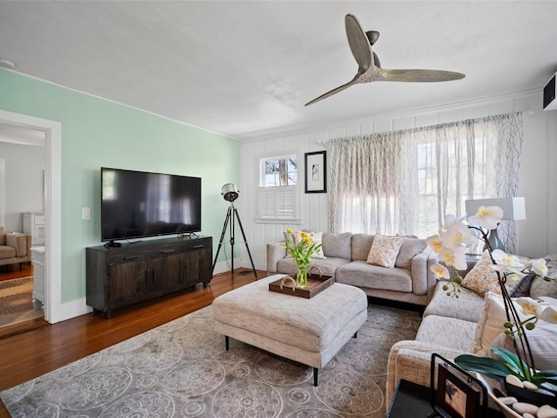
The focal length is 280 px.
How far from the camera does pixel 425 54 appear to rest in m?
2.51

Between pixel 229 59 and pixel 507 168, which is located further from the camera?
pixel 507 168

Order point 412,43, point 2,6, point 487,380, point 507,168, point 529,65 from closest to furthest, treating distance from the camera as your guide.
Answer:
point 487,380
point 2,6
point 412,43
point 529,65
point 507,168

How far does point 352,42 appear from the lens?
1737 millimetres

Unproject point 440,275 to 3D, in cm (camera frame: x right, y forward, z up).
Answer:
(56, 98, -23)

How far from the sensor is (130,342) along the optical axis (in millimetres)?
2542

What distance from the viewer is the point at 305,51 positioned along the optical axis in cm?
241

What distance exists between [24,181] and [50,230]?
14.9ft

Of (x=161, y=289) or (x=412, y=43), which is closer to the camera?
(x=412, y=43)

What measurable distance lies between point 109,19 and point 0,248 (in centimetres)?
527

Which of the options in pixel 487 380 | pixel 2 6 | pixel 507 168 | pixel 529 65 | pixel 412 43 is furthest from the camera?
pixel 507 168

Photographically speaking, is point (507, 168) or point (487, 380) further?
point (507, 168)

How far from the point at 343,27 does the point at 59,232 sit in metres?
3.45

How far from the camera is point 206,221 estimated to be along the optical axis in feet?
16.1

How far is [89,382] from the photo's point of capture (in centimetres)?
196

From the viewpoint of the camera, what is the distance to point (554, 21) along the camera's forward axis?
2.09 meters

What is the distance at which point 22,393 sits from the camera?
1836 mm

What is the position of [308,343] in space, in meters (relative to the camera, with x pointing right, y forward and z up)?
(0.21, 1.93, -0.93)

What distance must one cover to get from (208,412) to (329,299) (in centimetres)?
119

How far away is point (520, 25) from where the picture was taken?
7.01 ft

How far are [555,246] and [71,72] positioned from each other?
18.2ft

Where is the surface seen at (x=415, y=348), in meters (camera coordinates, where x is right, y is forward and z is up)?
(0.63, 1.30, -0.64)

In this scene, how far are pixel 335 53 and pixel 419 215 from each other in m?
2.59
